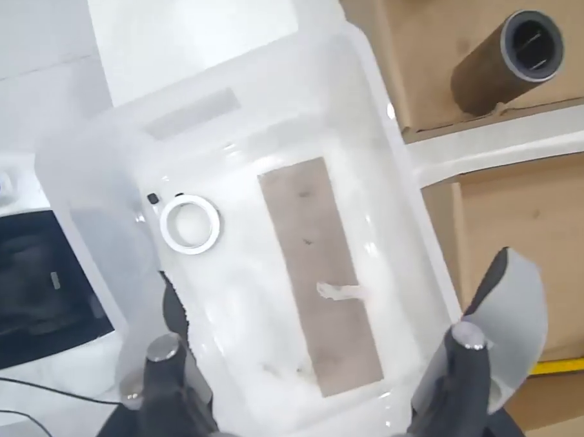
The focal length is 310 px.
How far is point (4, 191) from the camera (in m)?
0.578
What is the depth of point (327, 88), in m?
0.240
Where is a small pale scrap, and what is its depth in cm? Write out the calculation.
Position in the image: (341, 291)
Edges: (317, 291), (367, 294)
Size in pixels = sqrt((367 - 317)**2 + (294 - 291)**2) = 50 px
Actual size ~ 4.6 cm
Depth = focal length * actual size / size in pixels = 310 * 4.6 / 50 = 28.5 cm
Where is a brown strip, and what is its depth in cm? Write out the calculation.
Position in the image: (319, 272)
Edges: (290, 166), (353, 388)
Size in pixels = sqrt((353 - 290)**2 + (388 - 166)**2) = 231 px
Actual size ~ 21.3 cm
Depth = focal length * actual size / size in pixels = 310 * 21.3 / 231 = 28.6 cm
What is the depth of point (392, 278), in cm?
28.4
